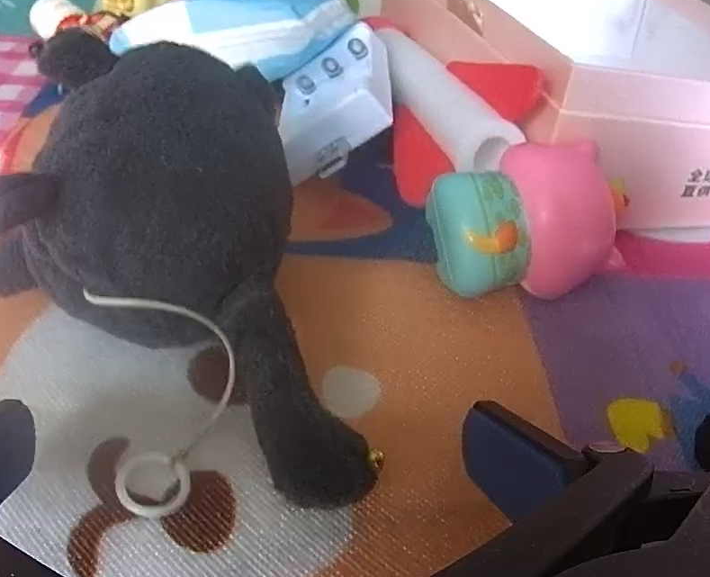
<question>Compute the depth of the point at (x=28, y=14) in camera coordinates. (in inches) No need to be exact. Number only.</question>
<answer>14</answer>
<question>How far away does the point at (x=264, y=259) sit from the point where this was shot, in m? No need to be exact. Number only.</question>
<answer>0.16</answer>
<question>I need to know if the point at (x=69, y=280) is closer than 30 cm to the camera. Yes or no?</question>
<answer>yes</answer>
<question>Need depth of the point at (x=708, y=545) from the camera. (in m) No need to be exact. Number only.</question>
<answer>0.07</answer>
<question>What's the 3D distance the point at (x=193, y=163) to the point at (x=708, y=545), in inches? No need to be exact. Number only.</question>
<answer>5</answer>
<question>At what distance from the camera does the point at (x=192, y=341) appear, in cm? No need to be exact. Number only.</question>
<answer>17</answer>
